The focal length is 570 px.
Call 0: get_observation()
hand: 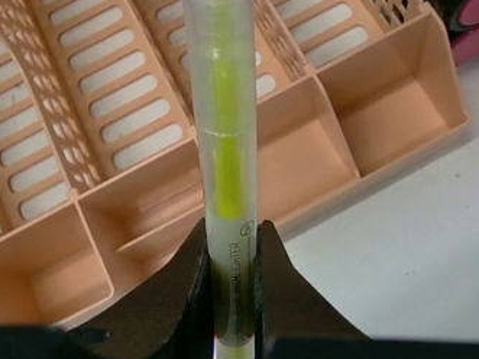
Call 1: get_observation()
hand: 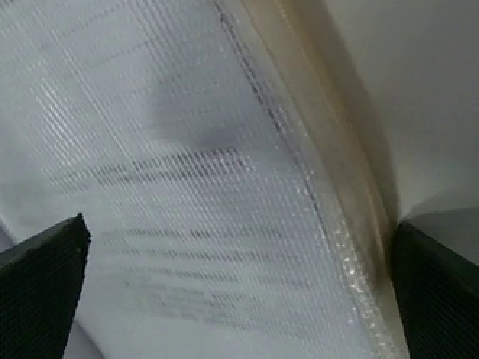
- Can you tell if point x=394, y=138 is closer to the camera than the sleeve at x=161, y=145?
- yes
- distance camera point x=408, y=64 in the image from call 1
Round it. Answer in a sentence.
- The camera is separated from point x=408, y=64 in the image from call 1 by 0.11 metres.
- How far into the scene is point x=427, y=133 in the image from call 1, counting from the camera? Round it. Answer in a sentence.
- Point x=427, y=133 in the image from call 1 sits 0.12 metres from the camera.
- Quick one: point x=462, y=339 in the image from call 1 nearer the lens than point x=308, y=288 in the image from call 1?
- yes
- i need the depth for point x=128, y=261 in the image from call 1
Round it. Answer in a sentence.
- From the look of it, point x=128, y=261 in the image from call 1 is 0.23 metres from the camera.
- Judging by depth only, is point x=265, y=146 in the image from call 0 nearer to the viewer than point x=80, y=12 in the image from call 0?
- yes
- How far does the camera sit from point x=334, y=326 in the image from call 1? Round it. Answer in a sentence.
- The range from the camera to point x=334, y=326 in the image from call 1 is 0.17 metres.
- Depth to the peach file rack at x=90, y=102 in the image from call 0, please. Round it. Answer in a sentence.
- Looking through the camera, the peach file rack at x=90, y=102 in the image from call 0 is about 0.45 metres away.
